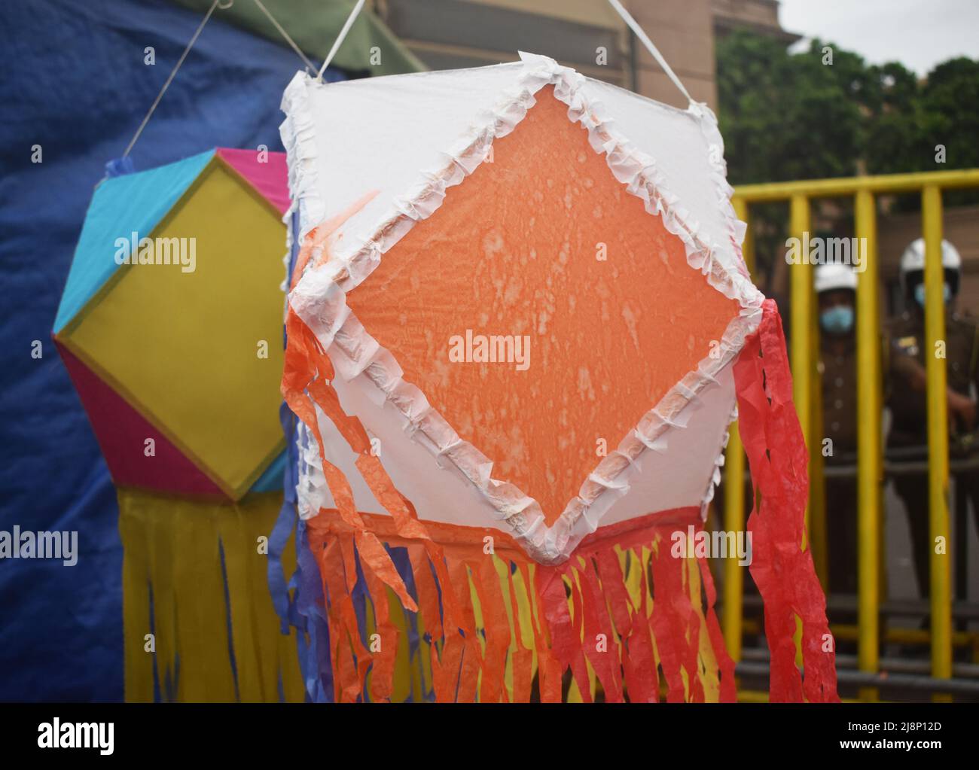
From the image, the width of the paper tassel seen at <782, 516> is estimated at 0.06m.
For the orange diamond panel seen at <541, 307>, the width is 0.39m.
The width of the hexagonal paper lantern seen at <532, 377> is 0.46m.
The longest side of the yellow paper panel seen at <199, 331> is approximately 0.32m.
